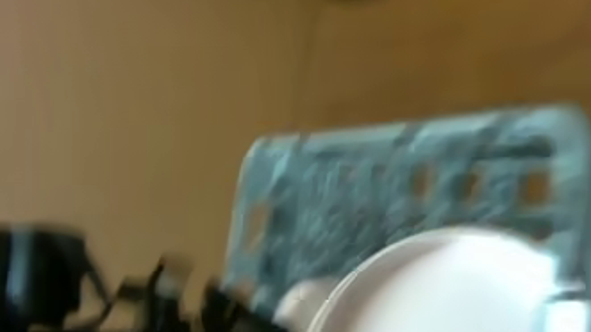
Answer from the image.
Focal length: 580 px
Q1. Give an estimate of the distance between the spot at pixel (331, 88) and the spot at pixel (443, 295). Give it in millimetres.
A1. 481 mm

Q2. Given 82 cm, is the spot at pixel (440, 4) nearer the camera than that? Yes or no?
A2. yes

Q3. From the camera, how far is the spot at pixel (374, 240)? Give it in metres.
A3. 0.584 m

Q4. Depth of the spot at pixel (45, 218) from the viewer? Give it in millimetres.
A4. 728 mm

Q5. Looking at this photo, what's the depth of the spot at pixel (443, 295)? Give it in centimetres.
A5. 34.3 cm

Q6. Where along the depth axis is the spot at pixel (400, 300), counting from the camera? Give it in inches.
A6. 14.0 in

